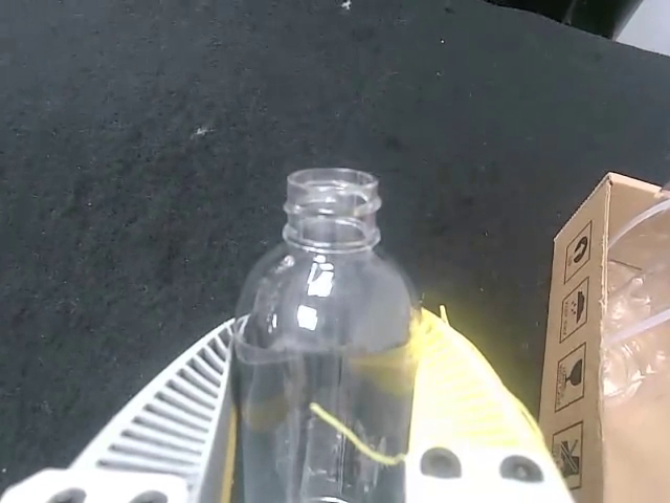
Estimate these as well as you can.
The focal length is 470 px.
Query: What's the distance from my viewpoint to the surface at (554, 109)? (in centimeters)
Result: 33
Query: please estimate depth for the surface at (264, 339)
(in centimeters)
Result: 10
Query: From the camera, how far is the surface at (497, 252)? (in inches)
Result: 10
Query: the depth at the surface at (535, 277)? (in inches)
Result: 10
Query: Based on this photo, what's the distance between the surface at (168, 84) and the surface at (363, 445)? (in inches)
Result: 11
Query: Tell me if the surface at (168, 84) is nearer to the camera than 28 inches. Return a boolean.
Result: True
